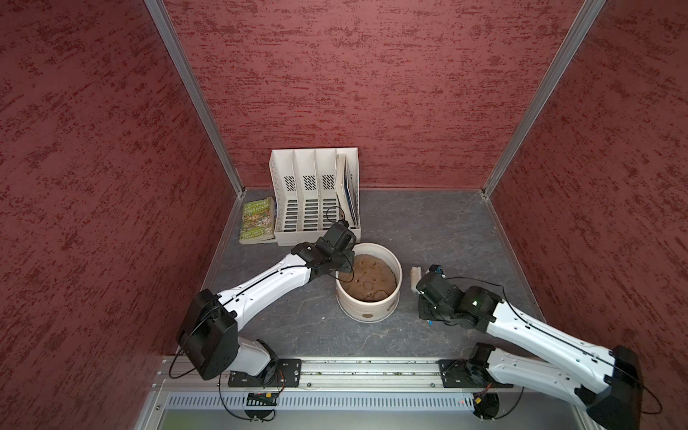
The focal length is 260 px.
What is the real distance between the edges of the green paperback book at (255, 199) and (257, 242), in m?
0.214
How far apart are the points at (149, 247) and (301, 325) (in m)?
0.497
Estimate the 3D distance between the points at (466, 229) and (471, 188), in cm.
27.7
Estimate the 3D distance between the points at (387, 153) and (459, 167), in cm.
34.2
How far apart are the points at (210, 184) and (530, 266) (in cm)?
127.9
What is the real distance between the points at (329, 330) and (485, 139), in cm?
95.0
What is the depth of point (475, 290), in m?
0.558
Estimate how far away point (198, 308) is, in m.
0.430
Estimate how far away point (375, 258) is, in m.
0.878
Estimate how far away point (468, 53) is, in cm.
81.3
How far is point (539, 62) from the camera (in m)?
0.841
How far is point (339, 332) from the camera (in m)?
0.833
